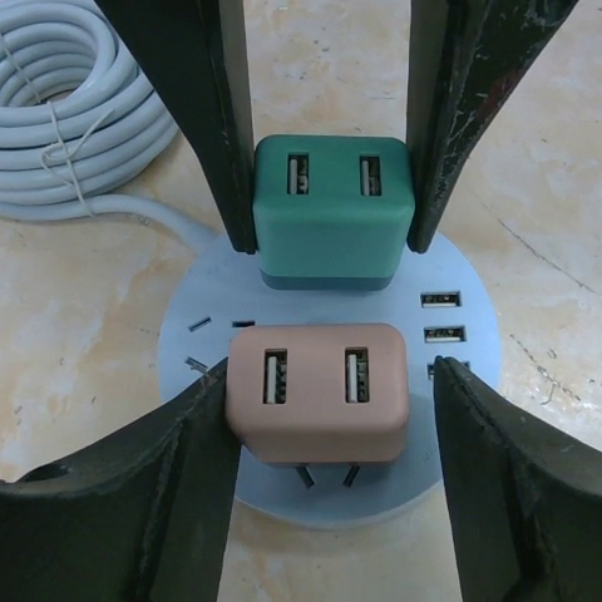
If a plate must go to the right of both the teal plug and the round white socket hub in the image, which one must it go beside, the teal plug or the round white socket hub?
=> the teal plug
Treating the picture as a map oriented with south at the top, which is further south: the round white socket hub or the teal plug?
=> the teal plug
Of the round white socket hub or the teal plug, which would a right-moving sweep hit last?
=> the teal plug
